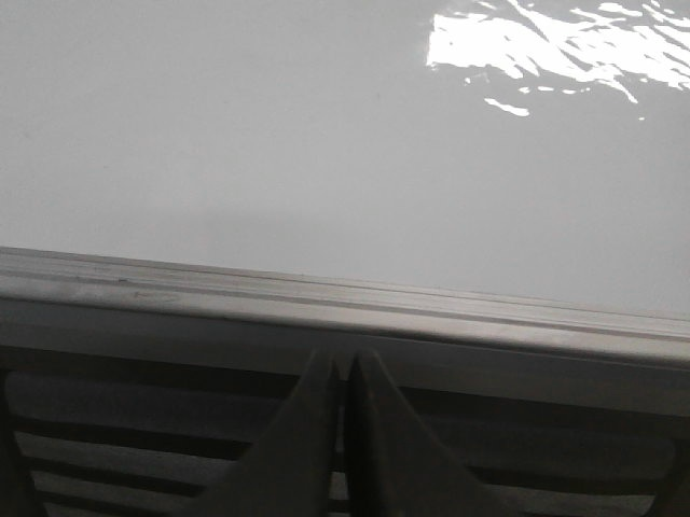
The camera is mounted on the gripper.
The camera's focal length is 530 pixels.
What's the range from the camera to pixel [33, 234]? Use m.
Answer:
~0.218 metres
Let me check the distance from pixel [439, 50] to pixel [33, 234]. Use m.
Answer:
~0.183 metres
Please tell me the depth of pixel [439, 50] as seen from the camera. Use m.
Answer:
~0.223 metres
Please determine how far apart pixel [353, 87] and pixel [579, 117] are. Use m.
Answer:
~0.093 metres
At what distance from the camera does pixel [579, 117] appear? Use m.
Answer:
~0.219 metres
